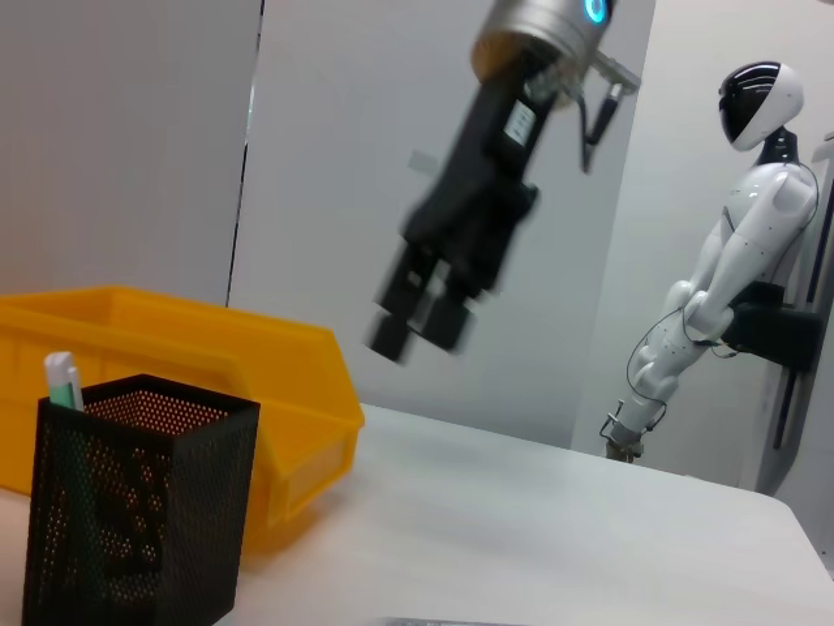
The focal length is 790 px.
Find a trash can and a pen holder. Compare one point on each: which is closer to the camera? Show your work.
Trash can: pixel (197, 354), depth ≈ 44.1 cm
Pen holder: pixel (145, 523), depth ≈ 34.1 cm
Comparison: 34.1 < 44.1
Closer: pen holder
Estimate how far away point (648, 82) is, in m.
2.33
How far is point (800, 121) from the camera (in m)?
2.27
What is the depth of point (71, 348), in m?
0.47
